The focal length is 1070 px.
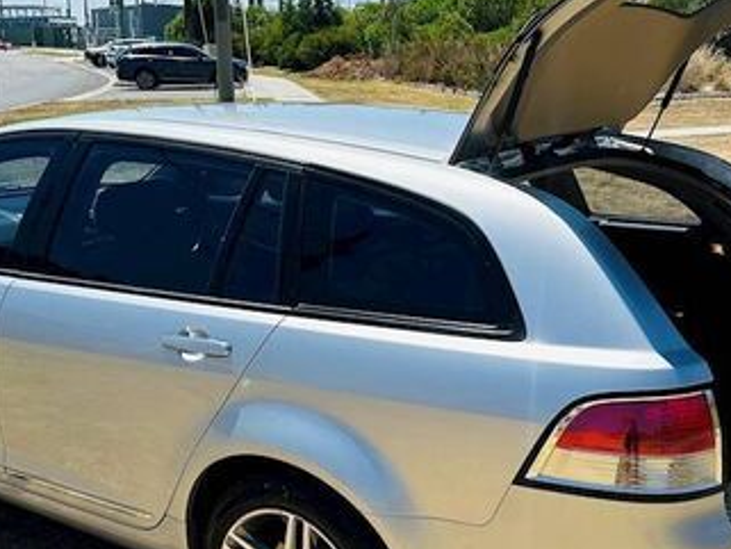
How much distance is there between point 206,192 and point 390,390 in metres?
0.94

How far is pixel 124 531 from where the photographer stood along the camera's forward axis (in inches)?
127

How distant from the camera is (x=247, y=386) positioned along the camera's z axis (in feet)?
9.07

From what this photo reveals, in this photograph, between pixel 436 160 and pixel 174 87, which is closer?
pixel 436 160

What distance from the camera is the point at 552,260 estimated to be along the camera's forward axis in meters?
2.47

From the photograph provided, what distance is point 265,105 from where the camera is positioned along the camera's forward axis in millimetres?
3819

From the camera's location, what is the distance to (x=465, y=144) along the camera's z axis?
289 centimetres

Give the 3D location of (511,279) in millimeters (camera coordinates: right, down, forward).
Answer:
(340, 12, 2492)

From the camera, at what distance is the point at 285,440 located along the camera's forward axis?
2.67m

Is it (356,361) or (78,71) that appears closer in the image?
(356,361)

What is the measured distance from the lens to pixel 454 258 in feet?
8.54

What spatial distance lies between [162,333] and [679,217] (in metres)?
1.95

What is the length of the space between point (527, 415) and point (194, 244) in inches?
45.9

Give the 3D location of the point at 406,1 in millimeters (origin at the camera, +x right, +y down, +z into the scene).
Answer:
(2133, -13989, 56272)

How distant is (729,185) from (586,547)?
156 centimetres

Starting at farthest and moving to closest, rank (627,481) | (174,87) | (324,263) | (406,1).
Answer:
(406,1) → (174,87) → (324,263) → (627,481)

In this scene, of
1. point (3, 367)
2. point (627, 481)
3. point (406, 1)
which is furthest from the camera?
point (406, 1)

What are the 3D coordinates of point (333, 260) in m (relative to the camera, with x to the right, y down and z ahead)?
(-0.08, -0.03, 2.77)

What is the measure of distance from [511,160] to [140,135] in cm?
116

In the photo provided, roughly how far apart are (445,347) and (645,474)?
0.53 meters

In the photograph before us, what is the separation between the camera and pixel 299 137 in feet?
10.0

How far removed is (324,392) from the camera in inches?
103
